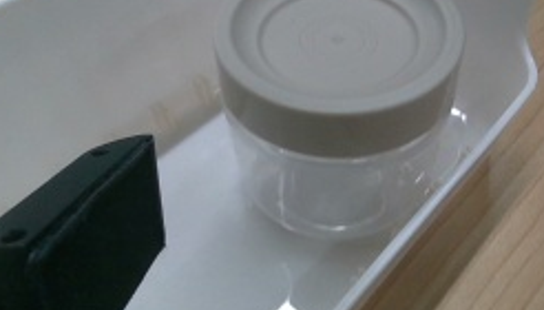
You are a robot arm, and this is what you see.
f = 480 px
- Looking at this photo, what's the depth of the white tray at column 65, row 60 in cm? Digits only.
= 19.1
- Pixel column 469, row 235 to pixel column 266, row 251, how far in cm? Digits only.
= 8.6
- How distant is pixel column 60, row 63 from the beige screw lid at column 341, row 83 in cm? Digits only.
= 11.5
